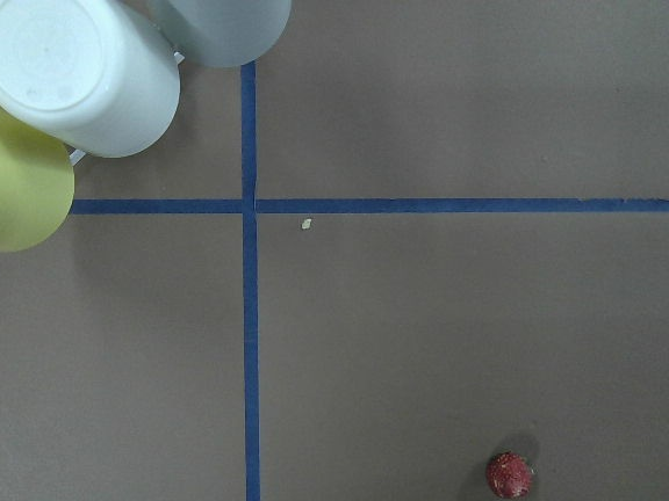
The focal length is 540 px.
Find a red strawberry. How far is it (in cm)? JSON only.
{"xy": [508, 470], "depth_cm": 36.9}
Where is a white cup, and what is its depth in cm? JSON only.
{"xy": [84, 70], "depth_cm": 20.5}
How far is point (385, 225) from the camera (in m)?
0.373
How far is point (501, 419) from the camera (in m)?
0.392
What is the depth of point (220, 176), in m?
0.363
